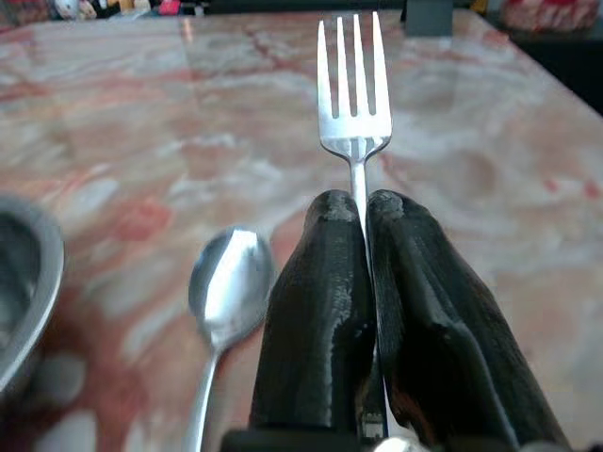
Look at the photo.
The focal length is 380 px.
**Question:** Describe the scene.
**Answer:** Two black gripper fingers hold a silver fork with its tines pointing away from the camera. A metal spoon lies to the left on a marbled surface, and part of a round metal container shows at the left edge. Some blurry objects sit in the background.

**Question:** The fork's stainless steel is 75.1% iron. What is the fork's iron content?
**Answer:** The fork's steel is 75.1% iron.

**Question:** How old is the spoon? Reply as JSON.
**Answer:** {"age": null, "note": "can't tell from the photo"}

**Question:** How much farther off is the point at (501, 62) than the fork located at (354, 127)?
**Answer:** around 11.6 in

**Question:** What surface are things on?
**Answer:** A glossy, marbled reddish-brown and white surface

